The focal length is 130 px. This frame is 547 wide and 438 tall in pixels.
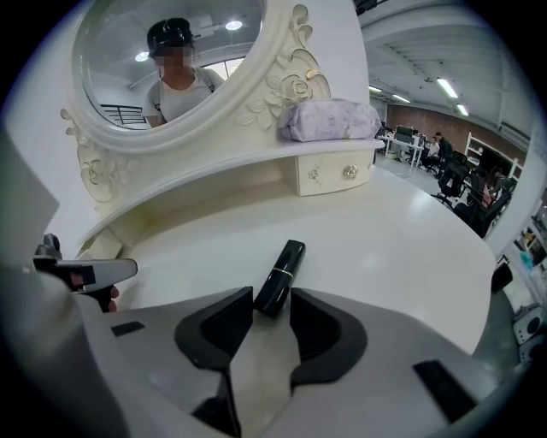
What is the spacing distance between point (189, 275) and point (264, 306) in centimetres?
10.5

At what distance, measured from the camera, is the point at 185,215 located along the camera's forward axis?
24.6 centimetres

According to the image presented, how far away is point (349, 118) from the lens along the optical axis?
14.9 centimetres

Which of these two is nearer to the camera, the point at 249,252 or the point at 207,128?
the point at 249,252

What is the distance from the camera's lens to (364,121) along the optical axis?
151 mm

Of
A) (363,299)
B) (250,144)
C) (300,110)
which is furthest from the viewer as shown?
(250,144)

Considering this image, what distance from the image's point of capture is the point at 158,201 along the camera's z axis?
0.247 m

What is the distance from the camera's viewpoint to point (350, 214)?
0.569 ft

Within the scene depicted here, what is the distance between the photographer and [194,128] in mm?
184

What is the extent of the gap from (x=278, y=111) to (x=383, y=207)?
0.858ft

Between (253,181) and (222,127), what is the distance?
0.131 m

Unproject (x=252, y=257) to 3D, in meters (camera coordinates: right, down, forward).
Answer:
(-0.025, 0.039, 0.146)

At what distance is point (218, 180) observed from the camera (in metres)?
0.263

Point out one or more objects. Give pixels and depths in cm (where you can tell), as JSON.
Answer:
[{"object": "lipstick", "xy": [279, 275], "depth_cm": 11.8}, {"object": "mirror", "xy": [170, 61]}, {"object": "small shut drawer", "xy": [329, 175], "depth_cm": 19.6}]

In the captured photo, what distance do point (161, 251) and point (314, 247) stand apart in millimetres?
241

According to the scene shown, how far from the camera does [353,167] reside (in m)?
0.192

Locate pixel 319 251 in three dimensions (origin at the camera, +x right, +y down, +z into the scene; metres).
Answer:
(0.051, 0.031, 0.140)

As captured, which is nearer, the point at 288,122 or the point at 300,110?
the point at 300,110
